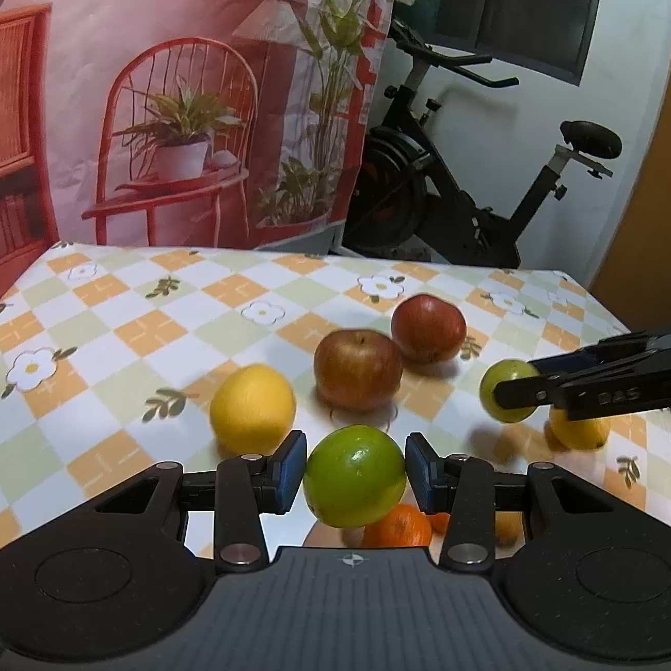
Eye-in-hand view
- Is the sign of range_to(the green fruit seen at column 354, row 476) minus range_to(the brighter red apple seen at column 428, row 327) positive or negative?
[a] positive
[b] negative
- [b]
- Of the statements the green fruit seen at column 354, row 476 is nearer or the brighter red apple is nearer, regarding closeness to the lens, which one holds?
[a] the brighter red apple is nearer
[b] the green fruit is nearer
- [b]
